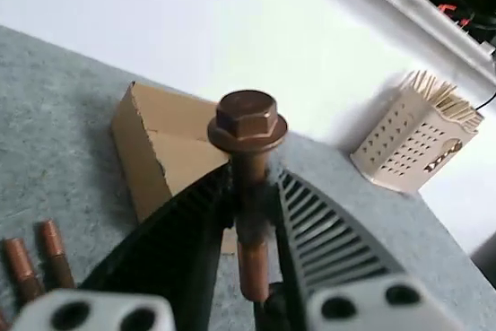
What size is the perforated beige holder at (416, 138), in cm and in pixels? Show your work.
Real span: about 15.7 cm
Opposite edges: (382, 186), (438, 112)
Span in the image = sqrt((438 - 382)^2 + (186 - 112)^2) = 93 px
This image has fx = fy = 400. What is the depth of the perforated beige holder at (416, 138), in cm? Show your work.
Depth = focal length * real span / span in the image = 400 * 15.7 / 93 = 67.5 cm
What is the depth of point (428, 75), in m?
0.72
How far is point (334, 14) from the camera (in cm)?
56.2
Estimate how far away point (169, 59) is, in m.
0.51
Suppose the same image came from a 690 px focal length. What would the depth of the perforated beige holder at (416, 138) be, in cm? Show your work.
Depth = focal length * real span / span in the image = 690 * 15.7 / 93 = 116.5 cm
